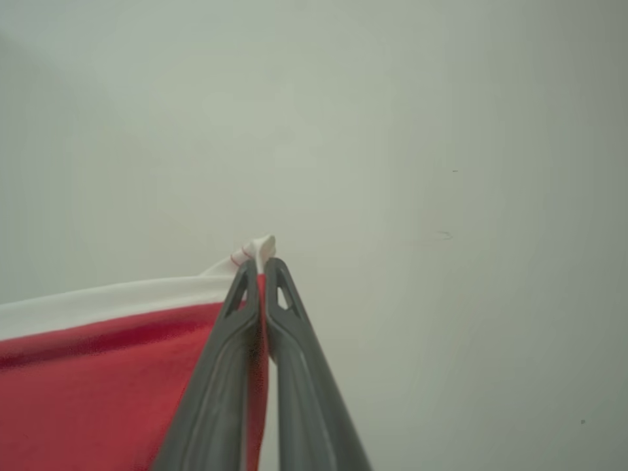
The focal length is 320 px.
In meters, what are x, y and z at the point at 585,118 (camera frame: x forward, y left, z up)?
(0.495, -0.385, 0.165)

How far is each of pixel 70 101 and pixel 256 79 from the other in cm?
31.8

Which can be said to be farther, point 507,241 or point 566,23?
point 566,23

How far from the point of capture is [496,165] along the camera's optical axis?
48.3 centimetres

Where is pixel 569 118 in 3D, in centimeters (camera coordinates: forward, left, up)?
(49.2, -36.0, 16.4)

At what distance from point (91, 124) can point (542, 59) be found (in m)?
0.71

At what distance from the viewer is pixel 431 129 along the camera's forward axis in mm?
504

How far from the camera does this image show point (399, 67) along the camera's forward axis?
0.53m

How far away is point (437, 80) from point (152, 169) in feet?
1.52

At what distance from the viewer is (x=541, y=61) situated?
1.688ft

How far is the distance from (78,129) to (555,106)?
2.397 ft

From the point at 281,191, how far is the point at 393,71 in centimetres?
25.7

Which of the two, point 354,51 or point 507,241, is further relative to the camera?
point 354,51

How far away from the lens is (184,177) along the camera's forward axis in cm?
49.5

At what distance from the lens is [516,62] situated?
51.5cm

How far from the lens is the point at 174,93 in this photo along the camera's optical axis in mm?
509

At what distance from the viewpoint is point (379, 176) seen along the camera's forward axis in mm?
492

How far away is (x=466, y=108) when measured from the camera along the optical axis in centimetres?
50.4

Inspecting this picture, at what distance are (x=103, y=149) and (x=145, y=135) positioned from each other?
75mm

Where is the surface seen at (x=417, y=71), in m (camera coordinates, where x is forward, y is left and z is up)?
(0.527, -0.158, 0.251)
